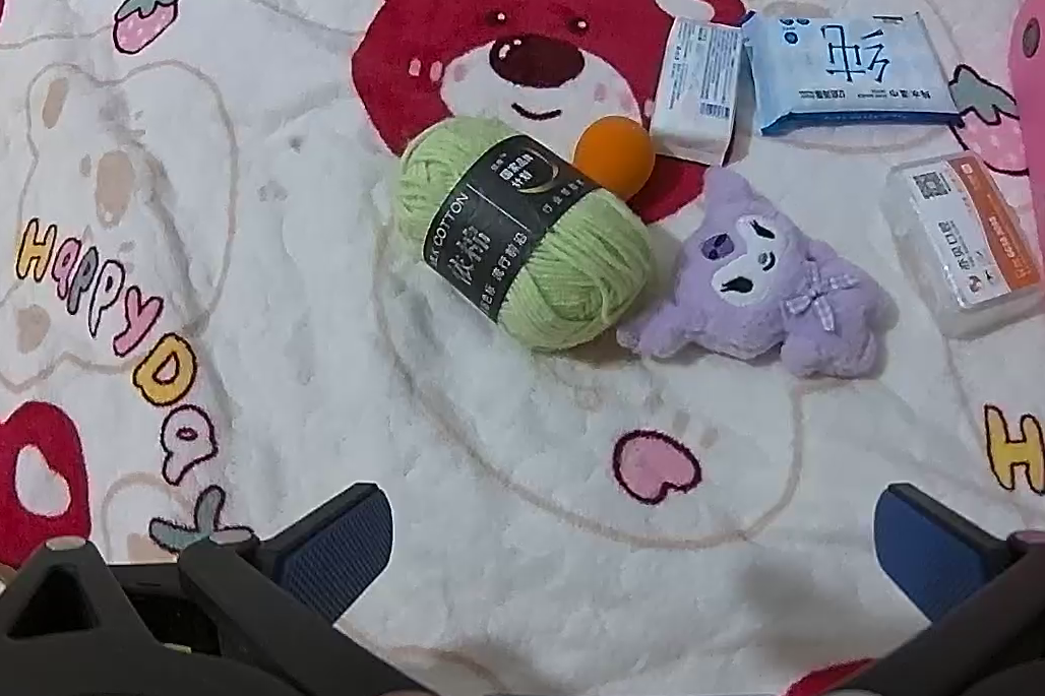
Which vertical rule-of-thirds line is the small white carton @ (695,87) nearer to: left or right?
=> right
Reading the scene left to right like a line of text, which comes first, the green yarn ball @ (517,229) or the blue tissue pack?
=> the green yarn ball
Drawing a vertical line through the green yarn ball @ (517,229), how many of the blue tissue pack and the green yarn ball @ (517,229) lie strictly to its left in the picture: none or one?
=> none
